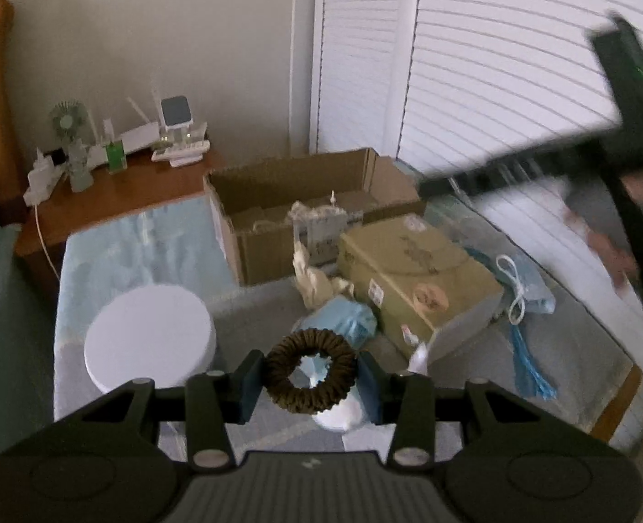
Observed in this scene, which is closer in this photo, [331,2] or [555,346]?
[555,346]

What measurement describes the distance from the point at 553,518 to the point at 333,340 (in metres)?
0.11

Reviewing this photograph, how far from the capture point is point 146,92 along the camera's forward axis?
0.75 metres

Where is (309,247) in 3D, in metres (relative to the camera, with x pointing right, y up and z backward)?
(-0.012, 0.014, -0.335)

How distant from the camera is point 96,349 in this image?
189mm

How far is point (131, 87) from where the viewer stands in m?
0.72

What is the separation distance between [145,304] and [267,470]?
204 millimetres

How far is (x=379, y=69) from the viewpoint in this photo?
640 mm

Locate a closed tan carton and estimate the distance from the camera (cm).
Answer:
[415, 272], 27.3 cm

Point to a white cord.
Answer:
[518,299]

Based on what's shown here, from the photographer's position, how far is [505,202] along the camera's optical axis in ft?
1.44

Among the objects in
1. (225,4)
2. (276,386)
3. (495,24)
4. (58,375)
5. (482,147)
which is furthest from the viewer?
(225,4)

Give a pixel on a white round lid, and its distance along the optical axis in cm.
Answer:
(151, 332), 20.4 cm

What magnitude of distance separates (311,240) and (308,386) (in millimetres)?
139

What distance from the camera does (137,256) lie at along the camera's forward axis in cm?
36.2

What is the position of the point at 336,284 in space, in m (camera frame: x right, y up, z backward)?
(0.014, -0.021, -0.319)

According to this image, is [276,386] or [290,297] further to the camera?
[290,297]

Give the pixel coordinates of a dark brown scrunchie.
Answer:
(288, 377)

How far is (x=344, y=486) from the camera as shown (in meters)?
0.05

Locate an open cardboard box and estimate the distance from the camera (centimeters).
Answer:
[269,190], 42.2 centimeters

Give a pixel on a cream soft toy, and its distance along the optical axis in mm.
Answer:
(315, 282), 306 mm

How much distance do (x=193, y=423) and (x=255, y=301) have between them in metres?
0.26

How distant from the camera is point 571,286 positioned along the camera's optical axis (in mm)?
361
